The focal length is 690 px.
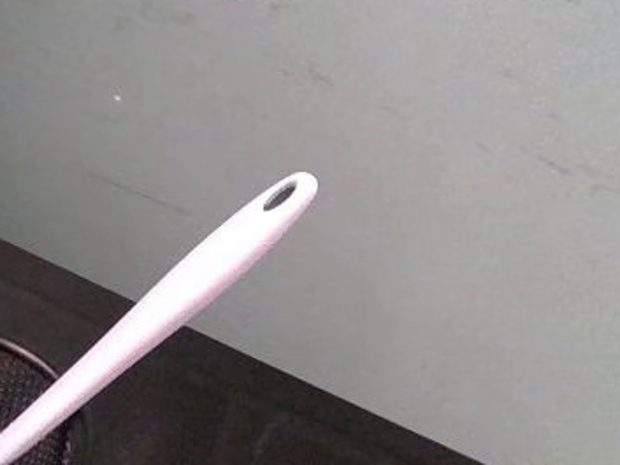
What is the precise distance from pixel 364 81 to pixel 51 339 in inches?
16.32

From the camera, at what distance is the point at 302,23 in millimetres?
671

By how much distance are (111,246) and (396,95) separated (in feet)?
1.16

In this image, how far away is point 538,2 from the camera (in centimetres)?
63.3

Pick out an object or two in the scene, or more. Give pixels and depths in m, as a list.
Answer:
- white plastic long-handled spoon (136, 344): 0.179 m

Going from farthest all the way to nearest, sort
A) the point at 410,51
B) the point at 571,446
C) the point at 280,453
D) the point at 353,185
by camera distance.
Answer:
the point at 571,446
the point at 353,185
the point at 410,51
the point at 280,453

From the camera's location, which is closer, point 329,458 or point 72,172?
point 329,458

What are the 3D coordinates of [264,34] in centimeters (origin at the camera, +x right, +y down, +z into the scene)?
(-4.6, -19.0, 68.0)

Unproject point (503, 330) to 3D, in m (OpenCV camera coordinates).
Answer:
(0.194, 0.101, 0.728)

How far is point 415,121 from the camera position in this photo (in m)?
0.68

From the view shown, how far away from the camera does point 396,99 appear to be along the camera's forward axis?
67.7cm

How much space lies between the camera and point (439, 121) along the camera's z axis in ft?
2.22

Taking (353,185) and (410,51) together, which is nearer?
(410,51)

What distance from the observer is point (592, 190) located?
2.206 feet

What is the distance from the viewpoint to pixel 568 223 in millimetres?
685

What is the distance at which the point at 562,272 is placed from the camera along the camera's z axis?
0.70 m

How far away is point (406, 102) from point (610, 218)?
0.21 metres

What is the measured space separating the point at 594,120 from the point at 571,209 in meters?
0.08
